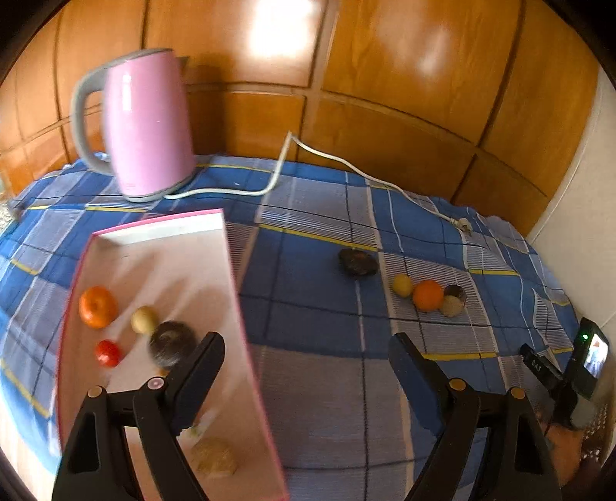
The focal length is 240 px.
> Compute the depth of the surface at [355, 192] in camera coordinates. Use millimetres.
400 mm.
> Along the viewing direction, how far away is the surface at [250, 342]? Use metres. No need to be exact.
0.20 m.
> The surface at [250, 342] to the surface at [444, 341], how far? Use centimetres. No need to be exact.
22 cm.
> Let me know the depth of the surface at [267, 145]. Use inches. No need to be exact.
17 in.
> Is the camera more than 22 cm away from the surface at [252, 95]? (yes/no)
Yes.
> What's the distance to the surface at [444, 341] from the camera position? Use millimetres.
238 mm.
